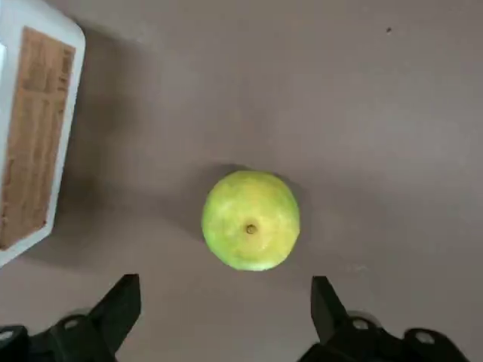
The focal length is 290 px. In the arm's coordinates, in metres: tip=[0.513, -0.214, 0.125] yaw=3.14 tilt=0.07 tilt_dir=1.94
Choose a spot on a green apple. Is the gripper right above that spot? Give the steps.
Green apple: pixel (250, 222)
Going straight down, the gripper lands at: (231, 238)
Offset right in the image ≈ 0.015 m
Offset up in the image ≈ 0.012 m
Image right, in the arm's axes = (cos(yaw), sin(yaw)) = (cos(3.14), sin(3.14)) = (-1.000, 0.002)
Image up, in the arm's axes = (-sin(yaw), cos(yaw)) = (-0.002, -1.000)
Move = offset right × image right + offset up × image up = 0.015 × (-1.000, 0.002) + 0.012 × (-0.002, -1.000) = (-0.015, -0.012) m
New position = tip + move = (0.513, -0.214) + (-0.015, -0.012) = (0.498, -0.226) m
Distance to move = √((-0.015)² + (-0.012)²) = 0.019 m
Lined up (within 0.02 m)? 0.019 < 0.02, so yes
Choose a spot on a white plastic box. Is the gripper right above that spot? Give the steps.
White plastic box: pixel (42, 44)
Going straight down, the gripper lands at: (231, 238)
Offset right in the image ≈ -0.124 m
Offset up in the image ≈ 0.137 m
Image right, in the arm's axes = (cos(yaw), sin(yaw)) = (cos(3.14), sin(3.14)) = (-1.000, 0.002)
Image up, in the arm's axes = (-sin(yaw), cos(yaw)) = (-0.002, -1.000)
Move = offset right × image right + offset up × image up = -0.124 × (-1.000, 0.002) + 0.137 × (-0.002, -1.000) = (0.124, -0.137) m
New position = tip + move = (0.513, -0.214) + (0.124, -0.137) = (0.637, -0.351) m
Distance to move = √(0.124² + (-0.137)²) = 0.185 m
Lined up (within 0.02 m)? 0.185 ≥ 0.02, so no
